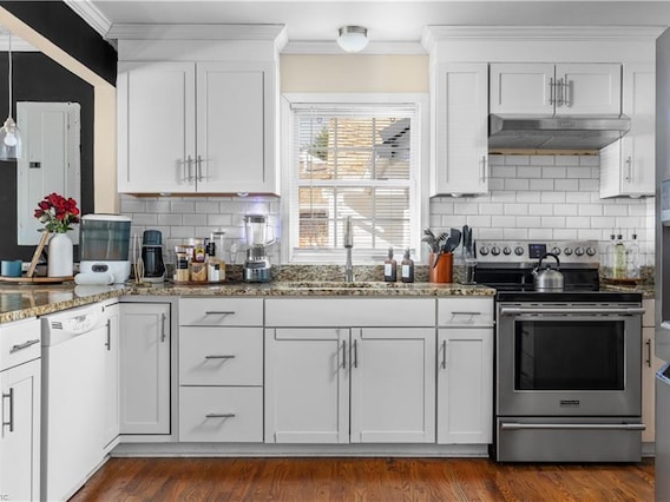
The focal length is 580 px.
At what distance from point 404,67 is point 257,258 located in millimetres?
1532

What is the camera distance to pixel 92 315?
2.67m

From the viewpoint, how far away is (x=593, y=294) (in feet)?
9.84

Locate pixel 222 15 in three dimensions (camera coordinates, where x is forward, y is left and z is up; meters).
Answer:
(3.29, 0.64, 1.33)

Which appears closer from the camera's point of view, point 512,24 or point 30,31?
point 30,31

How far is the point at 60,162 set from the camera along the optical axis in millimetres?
3919

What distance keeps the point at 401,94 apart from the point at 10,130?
2248mm

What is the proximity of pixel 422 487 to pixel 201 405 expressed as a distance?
1.21 metres

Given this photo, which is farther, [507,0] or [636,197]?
[636,197]

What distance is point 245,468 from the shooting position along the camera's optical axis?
298 cm

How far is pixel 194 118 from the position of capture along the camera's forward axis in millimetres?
3430

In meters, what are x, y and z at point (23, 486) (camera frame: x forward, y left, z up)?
(2.08, 1.11, -0.83)

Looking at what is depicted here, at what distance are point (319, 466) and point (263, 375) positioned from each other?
21.6 inches

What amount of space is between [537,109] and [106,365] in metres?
2.74

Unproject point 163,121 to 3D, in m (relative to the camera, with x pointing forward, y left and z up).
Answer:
(3.44, 1.01, 0.76)

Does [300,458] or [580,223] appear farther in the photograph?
[580,223]

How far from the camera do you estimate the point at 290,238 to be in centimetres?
379

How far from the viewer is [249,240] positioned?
11.9 ft

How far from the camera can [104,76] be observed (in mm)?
3440

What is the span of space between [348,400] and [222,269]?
3.65ft

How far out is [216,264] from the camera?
3487 millimetres
